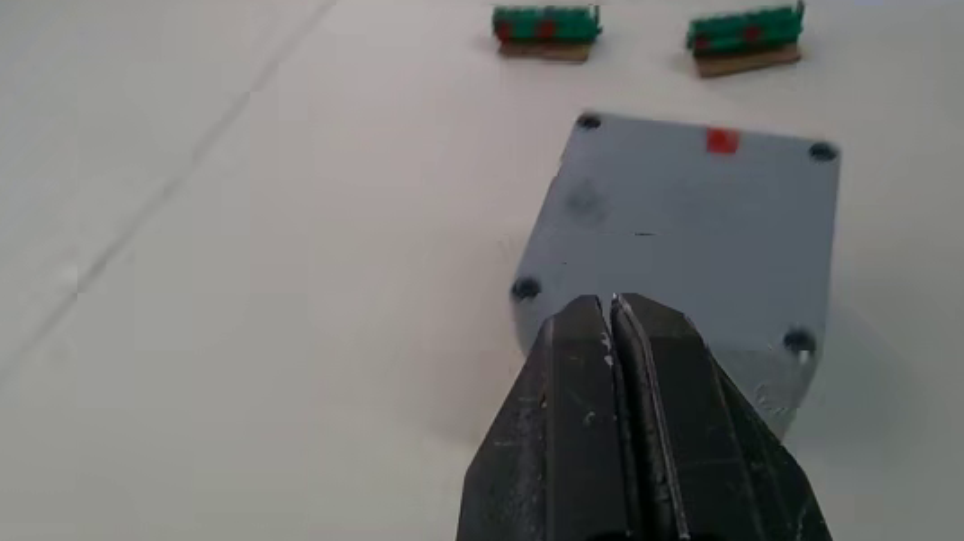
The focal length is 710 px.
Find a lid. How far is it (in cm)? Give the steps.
Pixel: (700, 218)
Opposite edges: (543, 203), (828, 297)
Size in pixels = √((828 - 543)² + (297 - 203)²) = 300 px
Actual size ≈ 7.4 cm
Depth = focal length × actual size / size in pixels = 710 × 7.4 / 300 = 17.5 cm
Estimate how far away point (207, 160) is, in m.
0.30
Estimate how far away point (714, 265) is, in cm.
17.1
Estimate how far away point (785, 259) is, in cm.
17.0
